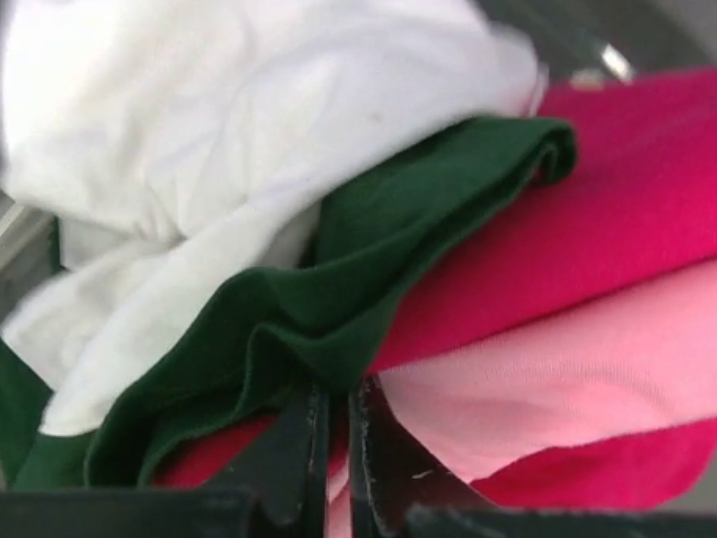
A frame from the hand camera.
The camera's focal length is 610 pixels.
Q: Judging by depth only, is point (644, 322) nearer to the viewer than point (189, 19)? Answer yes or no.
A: Yes.
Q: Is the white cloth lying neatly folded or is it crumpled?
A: The white cloth is crumpled.
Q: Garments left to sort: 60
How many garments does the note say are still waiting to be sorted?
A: 60 garments
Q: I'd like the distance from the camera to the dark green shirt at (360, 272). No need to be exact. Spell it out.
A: One hundred twenty-nine millimetres.
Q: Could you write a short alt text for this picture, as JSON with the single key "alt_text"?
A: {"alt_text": "Close-up of a gripper at a heap of colourful fabric"}
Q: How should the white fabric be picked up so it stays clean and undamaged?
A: Gently, with a clean gripper
